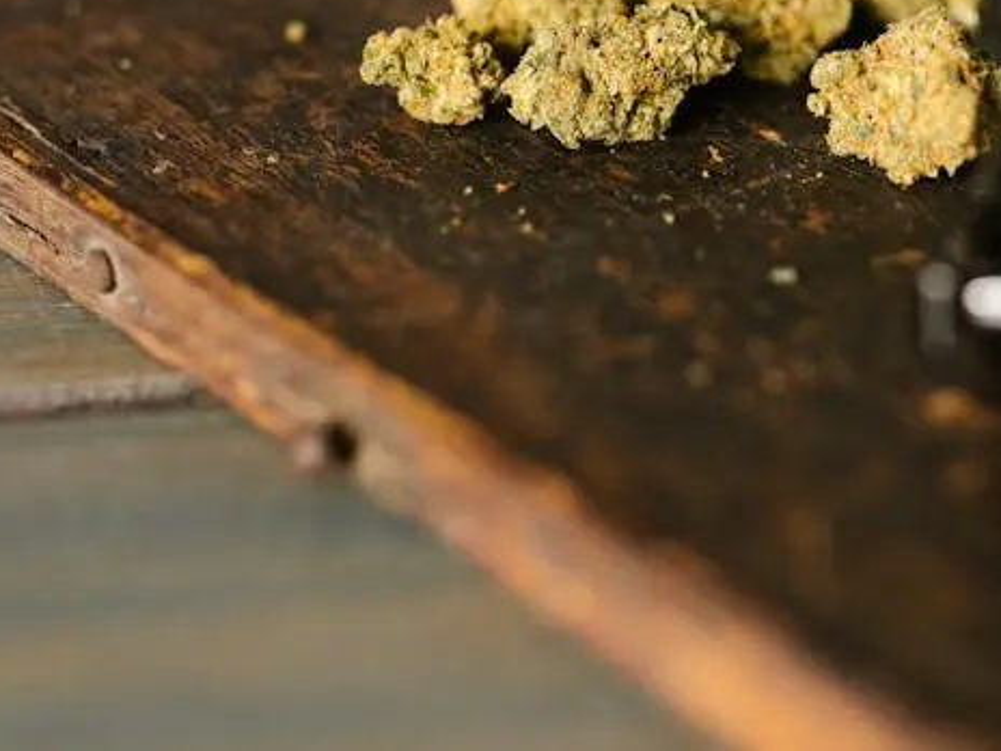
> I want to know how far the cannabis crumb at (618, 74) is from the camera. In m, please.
~0.371 metres
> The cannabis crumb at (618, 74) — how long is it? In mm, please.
~28 millimetres
